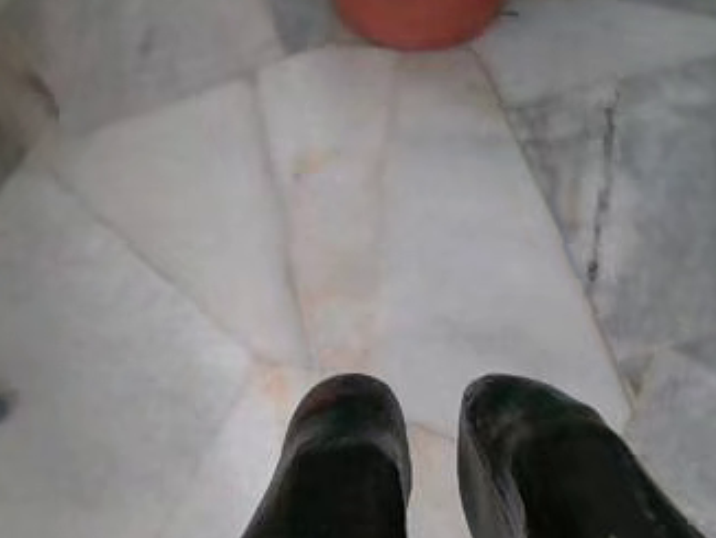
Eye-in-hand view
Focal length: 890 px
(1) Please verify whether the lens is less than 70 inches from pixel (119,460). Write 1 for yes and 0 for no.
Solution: 1
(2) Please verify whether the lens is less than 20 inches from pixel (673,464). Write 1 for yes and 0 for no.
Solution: 0
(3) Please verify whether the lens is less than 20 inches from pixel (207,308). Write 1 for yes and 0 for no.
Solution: 0
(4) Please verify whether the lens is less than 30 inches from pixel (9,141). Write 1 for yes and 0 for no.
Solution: 0
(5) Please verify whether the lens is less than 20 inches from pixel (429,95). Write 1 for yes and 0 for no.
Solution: 0
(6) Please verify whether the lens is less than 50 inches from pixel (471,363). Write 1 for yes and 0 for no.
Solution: 1
